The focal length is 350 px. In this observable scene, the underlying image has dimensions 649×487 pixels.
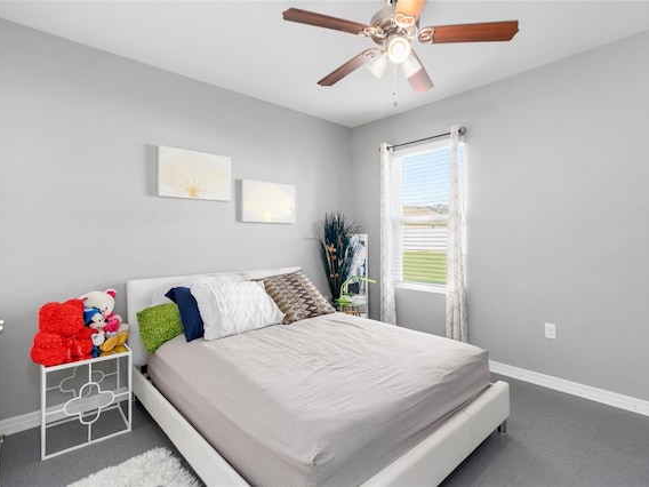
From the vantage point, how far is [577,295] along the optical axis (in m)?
2.78

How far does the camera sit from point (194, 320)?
8.16 ft

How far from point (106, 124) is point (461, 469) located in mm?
3334

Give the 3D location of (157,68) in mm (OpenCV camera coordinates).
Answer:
(-1401, -1473, 3013)

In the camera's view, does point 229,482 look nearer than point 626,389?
Yes

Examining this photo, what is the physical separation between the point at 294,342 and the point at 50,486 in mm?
1430

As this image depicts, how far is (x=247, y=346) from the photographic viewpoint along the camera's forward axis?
2.27 meters

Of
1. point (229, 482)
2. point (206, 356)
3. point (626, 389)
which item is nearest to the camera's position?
point (229, 482)

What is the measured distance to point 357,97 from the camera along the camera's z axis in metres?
3.59

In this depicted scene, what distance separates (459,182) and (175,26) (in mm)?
2703

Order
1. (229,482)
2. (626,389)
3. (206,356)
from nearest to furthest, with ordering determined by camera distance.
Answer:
(229,482), (206,356), (626,389)

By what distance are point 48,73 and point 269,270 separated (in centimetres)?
227

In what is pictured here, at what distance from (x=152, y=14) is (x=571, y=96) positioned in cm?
315

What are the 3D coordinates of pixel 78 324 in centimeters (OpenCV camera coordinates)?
(-151, 50, 222)

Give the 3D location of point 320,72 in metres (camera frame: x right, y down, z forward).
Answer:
(-0.03, -1.48, 3.06)

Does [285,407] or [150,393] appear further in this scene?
[150,393]

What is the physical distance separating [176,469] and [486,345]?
8.98 feet

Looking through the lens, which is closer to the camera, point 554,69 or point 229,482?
point 229,482

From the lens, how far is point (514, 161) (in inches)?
123

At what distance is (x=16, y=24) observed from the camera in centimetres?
244

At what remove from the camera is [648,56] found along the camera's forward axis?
95.8 inches

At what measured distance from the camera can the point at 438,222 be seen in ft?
12.3

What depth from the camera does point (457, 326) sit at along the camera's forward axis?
3392 mm
